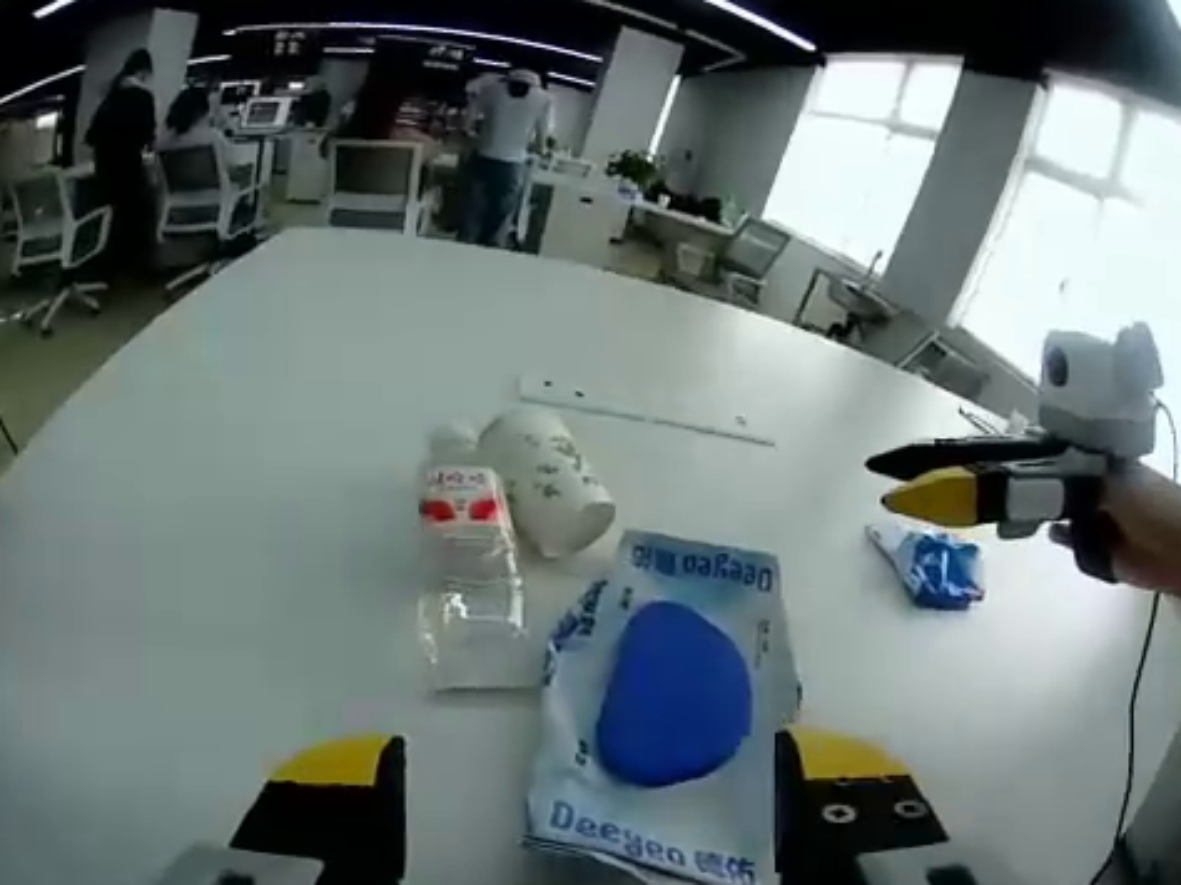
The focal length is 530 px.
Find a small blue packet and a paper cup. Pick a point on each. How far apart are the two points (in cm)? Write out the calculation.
Small blue packet: at (938, 564), depth: about 43.1 cm
Paper cup: at (561, 507), depth: about 30.1 cm
Offset in the image plane: about 36.2 cm
Depth offset = 43.1 - 30.1 = 13.0 cm
Distance = sqrt(offset in the image plane^2 + depth offset^2) = sqrt(36.2^2 + 13.0^2) = 38.5 cm
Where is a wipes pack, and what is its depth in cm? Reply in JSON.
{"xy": [678, 699], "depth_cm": 23.6}
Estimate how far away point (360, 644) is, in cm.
24.5
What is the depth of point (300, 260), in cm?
65.3
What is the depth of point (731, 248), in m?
2.927
